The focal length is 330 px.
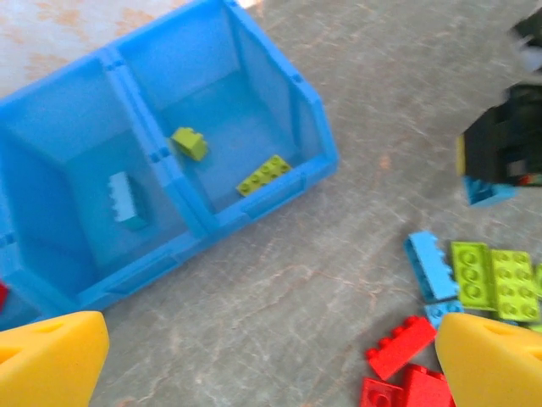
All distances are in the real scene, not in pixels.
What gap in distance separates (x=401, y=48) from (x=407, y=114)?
0.110m

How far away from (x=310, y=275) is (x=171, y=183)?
0.171 meters

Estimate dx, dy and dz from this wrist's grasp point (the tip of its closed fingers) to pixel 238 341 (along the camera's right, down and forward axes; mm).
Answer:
(-30, 104, 243)

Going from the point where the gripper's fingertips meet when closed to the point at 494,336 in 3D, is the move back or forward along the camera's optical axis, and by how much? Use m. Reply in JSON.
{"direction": "back", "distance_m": 0.019}

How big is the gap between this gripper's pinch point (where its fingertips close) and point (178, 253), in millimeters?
250

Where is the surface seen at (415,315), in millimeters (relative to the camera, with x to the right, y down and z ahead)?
(145, 108, 324)

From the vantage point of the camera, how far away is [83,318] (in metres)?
0.085

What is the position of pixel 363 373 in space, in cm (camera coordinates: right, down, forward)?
(9.1, 15.9, 31.1)

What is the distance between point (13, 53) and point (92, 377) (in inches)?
20.91

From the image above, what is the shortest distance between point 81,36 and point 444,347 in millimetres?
566

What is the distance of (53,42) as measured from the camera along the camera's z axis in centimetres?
46.1

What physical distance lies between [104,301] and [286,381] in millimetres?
195

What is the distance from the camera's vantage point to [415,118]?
0.409 meters

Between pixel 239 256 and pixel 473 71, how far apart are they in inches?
14.90

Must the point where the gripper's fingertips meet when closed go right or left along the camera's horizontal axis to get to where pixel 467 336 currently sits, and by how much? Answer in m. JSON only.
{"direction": "right", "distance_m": 0.048}

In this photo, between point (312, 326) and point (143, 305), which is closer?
point (312, 326)

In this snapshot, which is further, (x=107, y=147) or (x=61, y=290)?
(x=107, y=147)

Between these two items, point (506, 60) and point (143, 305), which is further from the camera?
point (506, 60)

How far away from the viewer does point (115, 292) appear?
32.9cm

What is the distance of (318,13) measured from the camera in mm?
504

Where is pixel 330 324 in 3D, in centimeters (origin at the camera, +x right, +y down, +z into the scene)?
(6.4, 11.9, 33.1)

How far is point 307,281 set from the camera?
350 millimetres

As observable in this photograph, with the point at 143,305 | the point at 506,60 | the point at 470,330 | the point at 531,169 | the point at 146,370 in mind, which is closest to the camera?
the point at 470,330

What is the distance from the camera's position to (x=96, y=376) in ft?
0.298

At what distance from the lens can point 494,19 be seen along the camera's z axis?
0.452 m

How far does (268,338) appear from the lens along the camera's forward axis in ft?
1.095

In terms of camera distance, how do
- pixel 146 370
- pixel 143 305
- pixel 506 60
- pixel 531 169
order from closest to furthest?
1. pixel 531 169
2. pixel 146 370
3. pixel 143 305
4. pixel 506 60
